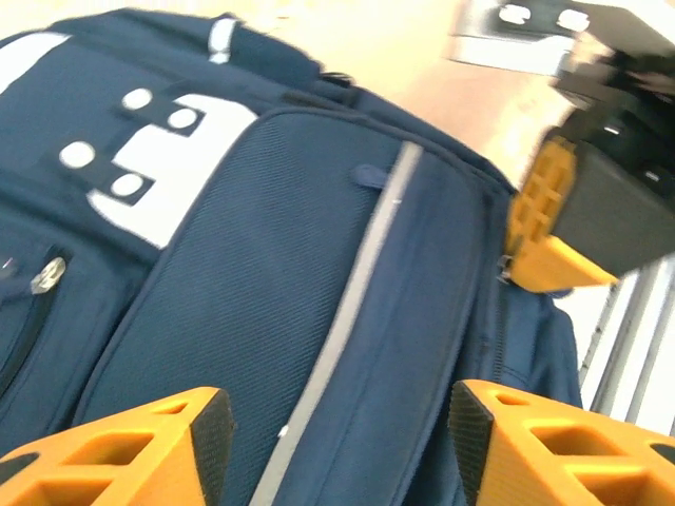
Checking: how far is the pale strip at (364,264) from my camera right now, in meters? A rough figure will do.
0.21 m
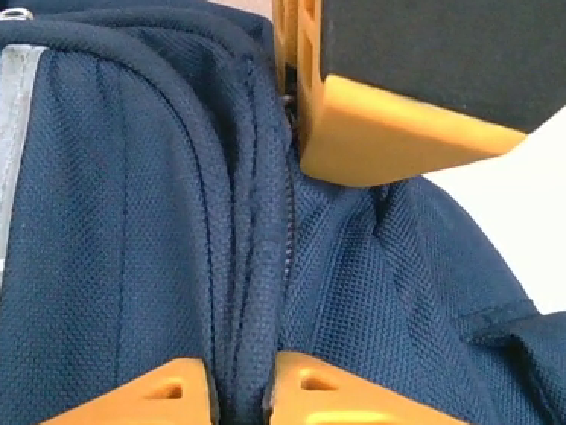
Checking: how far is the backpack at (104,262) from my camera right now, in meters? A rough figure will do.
0.12 m
